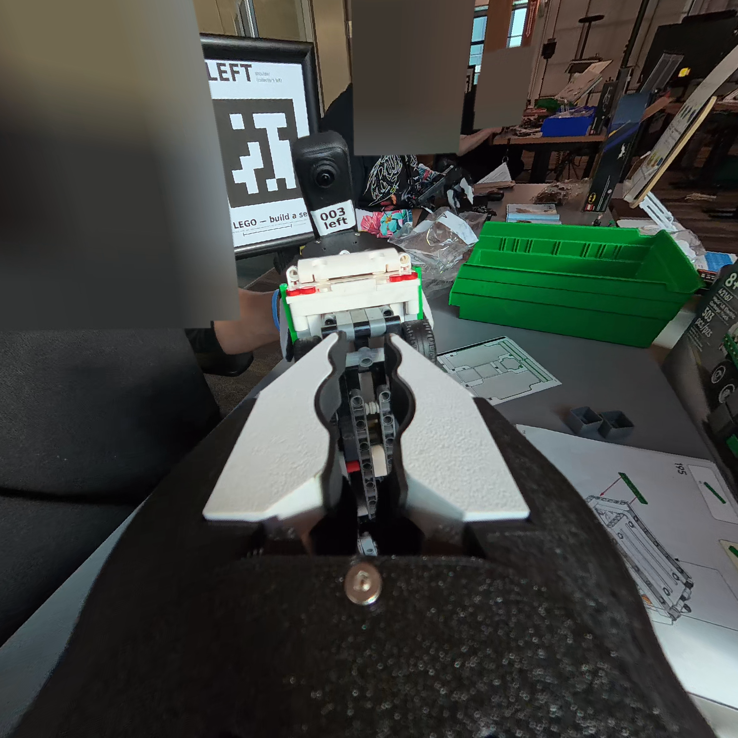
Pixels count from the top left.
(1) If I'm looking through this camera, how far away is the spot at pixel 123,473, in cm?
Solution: I'd say 31 cm.
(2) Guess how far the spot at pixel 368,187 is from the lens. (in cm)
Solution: 101 cm.
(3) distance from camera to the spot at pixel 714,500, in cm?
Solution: Maybe 27 cm.
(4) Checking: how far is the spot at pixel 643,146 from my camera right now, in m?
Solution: Looks like 3.67 m.
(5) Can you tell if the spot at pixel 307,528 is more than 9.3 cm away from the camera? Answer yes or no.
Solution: No.
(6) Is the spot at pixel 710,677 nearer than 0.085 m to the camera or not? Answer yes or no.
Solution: No.
